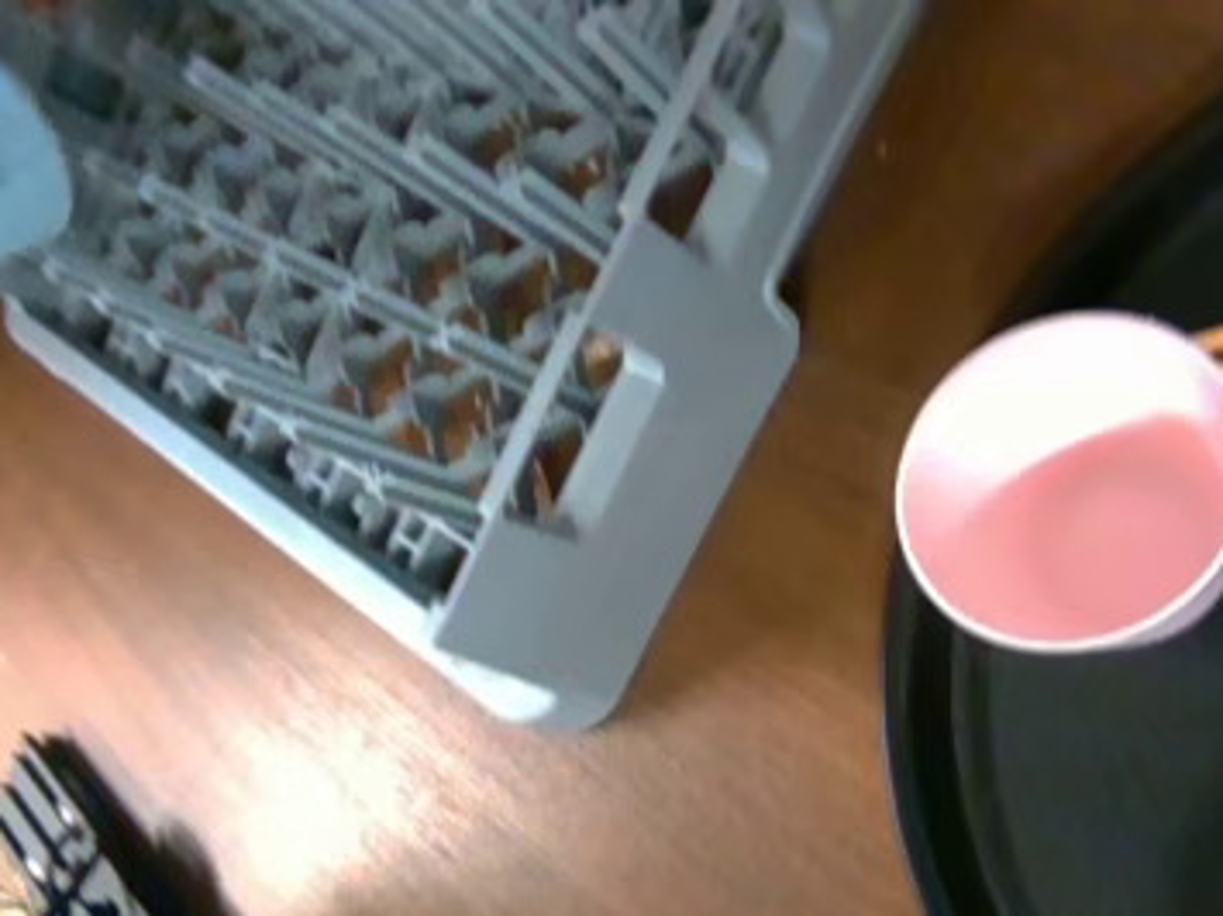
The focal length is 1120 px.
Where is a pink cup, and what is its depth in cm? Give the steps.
Position in the image: (1080, 463)
Endpoints: (1076, 315), (1076, 652)
Size in the image = 652 - 315 = 337 px
Actual size ≈ 7.7 cm
Distance = focal length * actual size / size in the image = 1120 * 7.7 / 337 = 25.6 cm
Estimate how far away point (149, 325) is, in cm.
60.1
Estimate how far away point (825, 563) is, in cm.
38.1
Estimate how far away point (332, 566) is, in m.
0.482
